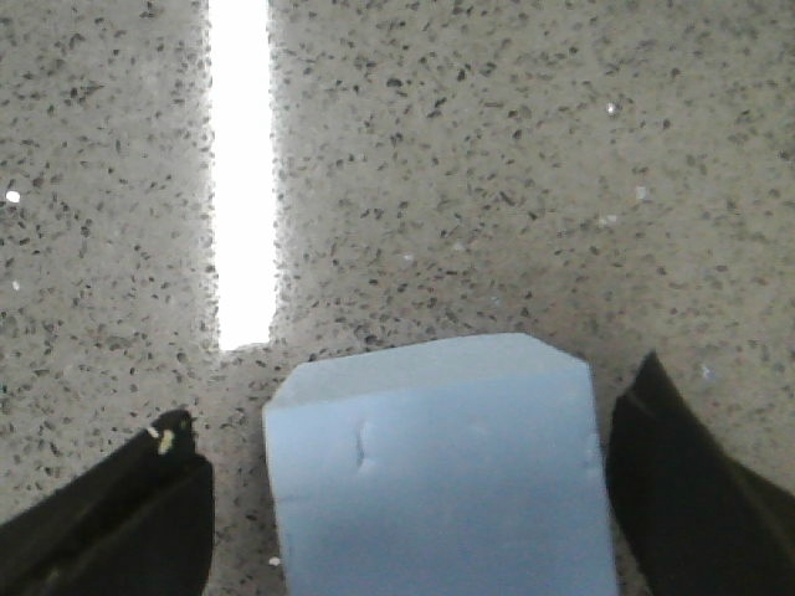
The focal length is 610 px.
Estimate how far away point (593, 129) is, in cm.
16.7
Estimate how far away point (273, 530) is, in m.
0.17
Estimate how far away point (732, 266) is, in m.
0.17
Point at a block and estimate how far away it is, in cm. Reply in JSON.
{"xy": [435, 468], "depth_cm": 10.7}
